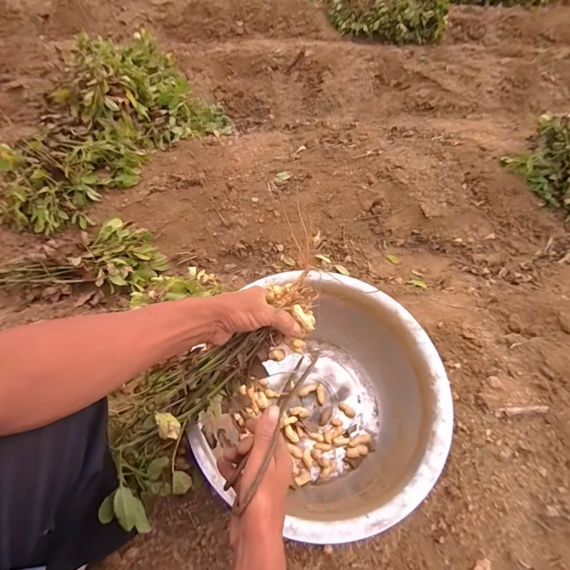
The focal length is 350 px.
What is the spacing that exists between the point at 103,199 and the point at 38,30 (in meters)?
1.741

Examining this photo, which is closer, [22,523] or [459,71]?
[22,523]

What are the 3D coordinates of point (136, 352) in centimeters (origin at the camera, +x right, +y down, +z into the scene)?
(-15.4, 7.0, 36.1)

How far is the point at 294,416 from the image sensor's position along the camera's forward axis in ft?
2.340

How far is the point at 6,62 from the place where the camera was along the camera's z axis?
5.127ft

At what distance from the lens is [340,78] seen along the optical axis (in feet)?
5.478

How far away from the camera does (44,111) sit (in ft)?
3.480

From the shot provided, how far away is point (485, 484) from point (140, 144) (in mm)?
1380

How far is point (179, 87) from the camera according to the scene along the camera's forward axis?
52.59 inches

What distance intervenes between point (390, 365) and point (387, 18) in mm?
2205

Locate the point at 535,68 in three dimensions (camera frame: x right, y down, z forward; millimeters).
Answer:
(1324, -1141, 1834)

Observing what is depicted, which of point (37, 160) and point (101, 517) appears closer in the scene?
point (101, 517)

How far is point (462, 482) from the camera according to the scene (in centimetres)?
71.7

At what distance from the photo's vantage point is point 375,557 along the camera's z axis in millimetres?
661

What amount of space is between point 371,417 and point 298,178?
0.784 metres

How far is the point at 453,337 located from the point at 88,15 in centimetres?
261.1

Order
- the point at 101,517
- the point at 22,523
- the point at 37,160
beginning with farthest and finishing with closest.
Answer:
the point at 37,160, the point at 101,517, the point at 22,523

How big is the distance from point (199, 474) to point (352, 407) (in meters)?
0.329

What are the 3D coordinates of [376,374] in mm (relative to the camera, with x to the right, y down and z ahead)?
(205, 201, 781)

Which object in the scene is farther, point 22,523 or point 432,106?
point 432,106

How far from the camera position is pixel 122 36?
80.54 inches

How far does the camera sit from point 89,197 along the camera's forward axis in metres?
1.041

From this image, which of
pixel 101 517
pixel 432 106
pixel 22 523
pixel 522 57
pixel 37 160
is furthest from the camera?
pixel 522 57
